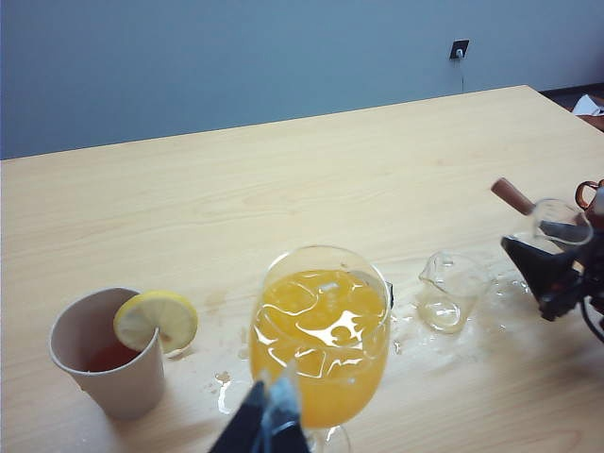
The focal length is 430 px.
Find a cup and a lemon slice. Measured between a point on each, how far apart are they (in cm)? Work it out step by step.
Cup: at (123, 377), depth ≈ 29.7 cm
Lemon slice: at (166, 310), depth ≈ 31.2 cm
Offset across the image ≈ 5.0 cm
Depth offset = 31.2 - 29.7 = 1.5 cm
Total distance = √(offset across the image² + depth offset²) = √(5.0² + 1.5²) = 5.2 cm
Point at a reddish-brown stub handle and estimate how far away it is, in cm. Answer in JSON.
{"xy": [504, 189], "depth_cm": 44.7}
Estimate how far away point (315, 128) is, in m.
0.717
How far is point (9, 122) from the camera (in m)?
1.601
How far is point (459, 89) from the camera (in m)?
2.324
